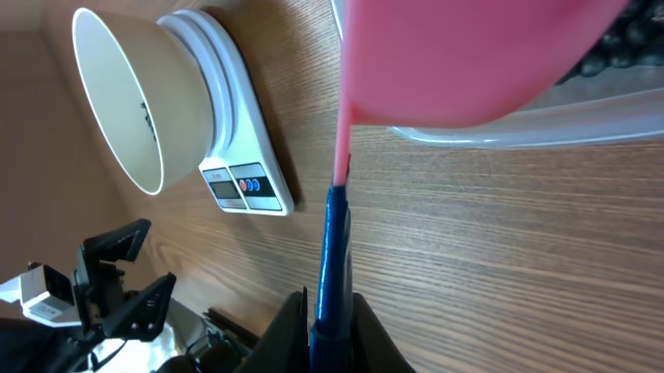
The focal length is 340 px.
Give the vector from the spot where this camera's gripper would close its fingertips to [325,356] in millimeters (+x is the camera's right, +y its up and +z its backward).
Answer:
(0, -1, 25)

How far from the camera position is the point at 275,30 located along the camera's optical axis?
10.88 inches

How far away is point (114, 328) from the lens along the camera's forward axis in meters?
0.346

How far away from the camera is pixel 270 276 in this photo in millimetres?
465

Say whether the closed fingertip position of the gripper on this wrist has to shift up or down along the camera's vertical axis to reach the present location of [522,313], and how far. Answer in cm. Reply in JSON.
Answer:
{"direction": "down", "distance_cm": 5.0}

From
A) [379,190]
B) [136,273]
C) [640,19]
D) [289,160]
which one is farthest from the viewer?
[136,273]

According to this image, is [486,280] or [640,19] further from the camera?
[486,280]

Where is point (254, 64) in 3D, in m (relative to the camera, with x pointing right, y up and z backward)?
(-0.068, 0.112, -0.311)

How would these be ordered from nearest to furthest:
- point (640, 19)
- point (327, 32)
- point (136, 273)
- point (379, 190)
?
point (640, 19) → point (327, 32) → point (379, 190) → point (136, 273)

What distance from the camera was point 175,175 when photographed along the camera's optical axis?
305 mm

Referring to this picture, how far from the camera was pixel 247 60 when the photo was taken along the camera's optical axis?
1.036ft

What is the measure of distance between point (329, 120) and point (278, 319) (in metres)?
0.216

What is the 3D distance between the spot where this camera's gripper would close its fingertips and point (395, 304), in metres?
0.230

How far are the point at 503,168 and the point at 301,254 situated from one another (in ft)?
0.814

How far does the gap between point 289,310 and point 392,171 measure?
0.183m

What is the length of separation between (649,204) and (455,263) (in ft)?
0.376

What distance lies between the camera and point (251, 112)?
311mm

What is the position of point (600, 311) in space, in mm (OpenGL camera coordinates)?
(152, -70, -186)

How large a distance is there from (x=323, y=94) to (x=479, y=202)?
0.141 metres

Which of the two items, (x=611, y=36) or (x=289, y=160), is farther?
(x=289, y=160)

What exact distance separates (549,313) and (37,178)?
1.103 metres

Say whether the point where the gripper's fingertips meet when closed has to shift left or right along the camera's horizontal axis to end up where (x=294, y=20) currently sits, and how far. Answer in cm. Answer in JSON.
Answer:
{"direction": "left", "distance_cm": 2.6}

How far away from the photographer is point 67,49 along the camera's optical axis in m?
0.738

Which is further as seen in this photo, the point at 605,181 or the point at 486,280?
the point at 486,280

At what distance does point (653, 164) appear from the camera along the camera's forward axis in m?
0.148

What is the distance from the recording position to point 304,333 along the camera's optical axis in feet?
0.261

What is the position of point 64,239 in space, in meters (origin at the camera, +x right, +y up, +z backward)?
(-0.708, -0.145, -0.894)
